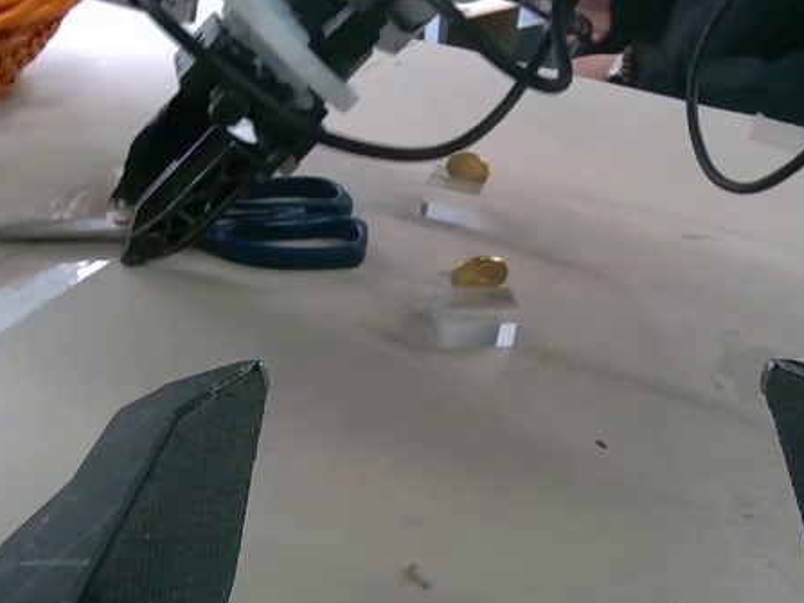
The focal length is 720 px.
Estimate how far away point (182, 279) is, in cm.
28.5
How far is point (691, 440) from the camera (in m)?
0.25
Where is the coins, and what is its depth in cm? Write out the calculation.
Pixel: (479, 270)
Opposite edges: (452, 271), (508, 271)
Size in the image = 508 − 452 = 56 px
True size ≈ 2.2 cm
Distance = focal length × true size / size in the image = 720 × 2.2 / 56 = 28.3 cm
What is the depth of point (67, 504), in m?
0.06
